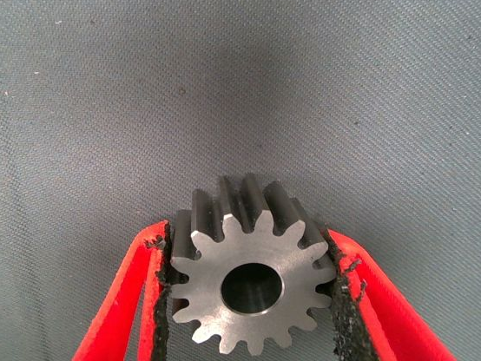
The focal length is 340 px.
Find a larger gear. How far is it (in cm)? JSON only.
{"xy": [250, 250], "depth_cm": 7.7}
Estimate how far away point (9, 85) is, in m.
0.088
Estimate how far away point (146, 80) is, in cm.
9.0
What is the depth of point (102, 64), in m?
0.088
